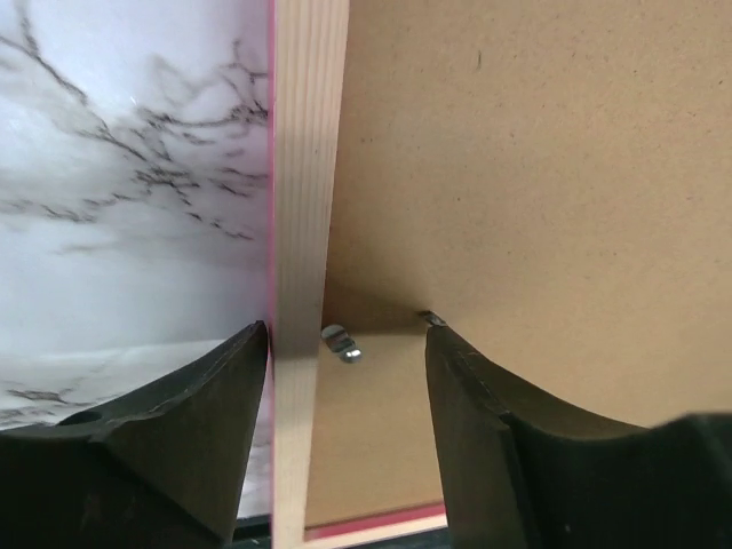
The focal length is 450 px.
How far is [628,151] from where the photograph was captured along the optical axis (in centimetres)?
14.4

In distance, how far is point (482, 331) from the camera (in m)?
0.178

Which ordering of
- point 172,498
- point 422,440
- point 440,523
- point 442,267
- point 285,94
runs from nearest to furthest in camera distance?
point 172,498 < point 285,94 < point 442,267 < point 422,440 < point 440,523

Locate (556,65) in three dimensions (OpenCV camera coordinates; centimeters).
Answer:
(5.1, -5.8, 12.1)

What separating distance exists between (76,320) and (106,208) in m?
0.041

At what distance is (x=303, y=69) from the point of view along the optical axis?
4.00 inches

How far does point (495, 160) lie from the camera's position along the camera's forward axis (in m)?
0.134

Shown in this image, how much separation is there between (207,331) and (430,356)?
2.90 inches

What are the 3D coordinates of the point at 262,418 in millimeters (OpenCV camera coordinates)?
(-43, 56, 181)

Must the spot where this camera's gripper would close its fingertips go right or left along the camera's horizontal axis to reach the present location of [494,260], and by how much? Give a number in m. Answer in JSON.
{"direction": "right", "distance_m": 0.050}

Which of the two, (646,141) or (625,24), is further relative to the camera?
(646,141)

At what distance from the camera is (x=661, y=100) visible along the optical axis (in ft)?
0.445

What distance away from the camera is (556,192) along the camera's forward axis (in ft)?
0.480

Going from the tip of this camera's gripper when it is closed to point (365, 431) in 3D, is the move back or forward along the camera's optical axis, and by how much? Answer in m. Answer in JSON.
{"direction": "forward", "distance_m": 0.050}

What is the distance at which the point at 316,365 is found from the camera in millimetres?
156

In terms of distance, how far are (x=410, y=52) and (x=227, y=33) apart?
4.3 cm

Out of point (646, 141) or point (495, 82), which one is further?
point (646, 141)

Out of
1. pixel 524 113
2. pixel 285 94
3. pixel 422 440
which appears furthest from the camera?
pixel 422 440

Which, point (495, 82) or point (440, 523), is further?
point (440, 523)

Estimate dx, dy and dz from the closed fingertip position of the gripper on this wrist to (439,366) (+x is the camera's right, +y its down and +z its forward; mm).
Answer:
(25, 5, -28)

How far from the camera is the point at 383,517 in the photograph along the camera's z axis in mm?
247

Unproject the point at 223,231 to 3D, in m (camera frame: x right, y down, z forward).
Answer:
(-0.042, -0.014, 0.129)

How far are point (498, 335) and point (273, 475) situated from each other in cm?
11.2

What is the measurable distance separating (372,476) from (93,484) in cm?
18.8

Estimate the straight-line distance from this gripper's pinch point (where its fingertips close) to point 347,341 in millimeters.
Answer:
12

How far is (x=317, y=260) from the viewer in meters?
0.131

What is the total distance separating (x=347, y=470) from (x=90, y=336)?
0.428ft
